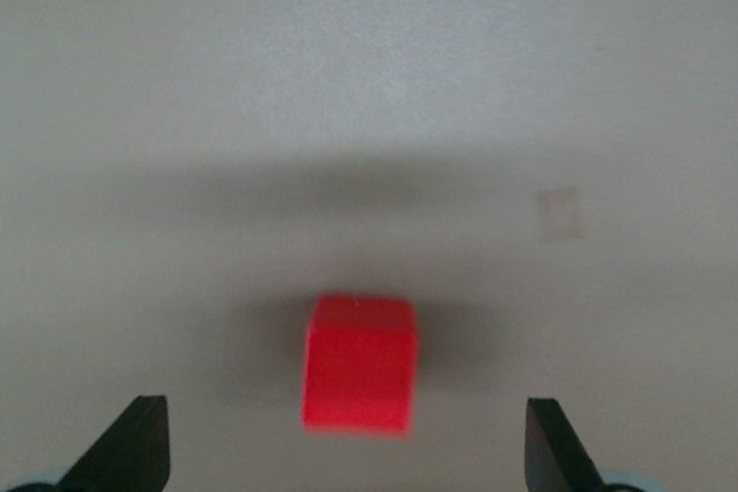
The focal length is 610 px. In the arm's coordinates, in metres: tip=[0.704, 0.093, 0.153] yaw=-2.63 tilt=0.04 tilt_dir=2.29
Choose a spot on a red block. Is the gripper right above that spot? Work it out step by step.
Red block: at (359, 336)
Where the gripper would land: (365, 261)
Gap right in the picture: about -0.001 m
Gap up in the picture: about -0.020 m
Picture right, in the arm's axes = (cos(yaw), sin(yaw)) = (cos(-2.63), sin(-2.63)) = (-0.872, -0.490)
Picture up, in the arm's axes = (-sin(yaw), cos(yaw)) = (0.490, -0.872)
Move = gap right * picture right + gap up * picture up = -0.001 * (-0.872, -0.490) + (-0.020) * (0.490, -0.872) = (-0.009, 0.018) m
Target = tip + move = (0.704, 0.093) + (-0.009, 0.018) = (0.695, 0.111) m
Length of the move = sqrt((-0.009)^2 + 0.018^2) = 0.02012 m
Lined up (within 0.02 m)? 0.02012 >= 0.02, so no
